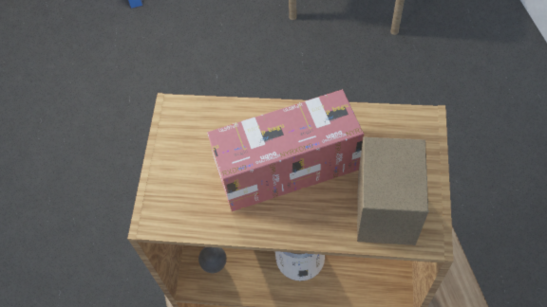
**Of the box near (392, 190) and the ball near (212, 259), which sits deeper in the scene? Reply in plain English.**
Between the box near (392, 190) and the ball near (212, 259), the greater distance from the camera belongs to the ball.

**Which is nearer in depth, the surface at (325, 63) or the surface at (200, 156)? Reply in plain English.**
For the surface at (325, 63) versus the surface at (200, 156), closer to the camera is the surface at (200, 156).

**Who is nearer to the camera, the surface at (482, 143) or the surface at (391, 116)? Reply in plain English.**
Between the surface at (482, 143) and the surface at (391, 116), the one more in the foreground is the surface at (391, 116).

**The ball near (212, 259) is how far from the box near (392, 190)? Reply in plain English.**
The distance of the box near (392, 190) from the ball near (212, 259) is about 38.8 cm.

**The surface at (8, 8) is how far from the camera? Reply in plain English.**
In camera coordinates, the surface at (8, 8) has a depth of 256.1 cm.

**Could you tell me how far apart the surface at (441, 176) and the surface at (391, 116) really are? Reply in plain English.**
Measured point to point, the surface at (441, 176) and the surface at (391, 116) are 10.0 cm apart.

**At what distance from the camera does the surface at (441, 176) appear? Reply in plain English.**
The z-distance from the camera to the surface at (441, 176) is 78.8 cm.

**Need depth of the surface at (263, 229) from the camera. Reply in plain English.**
Relative to the camera, the surface at (263, 229) sits at a depth of 76.7 cm.

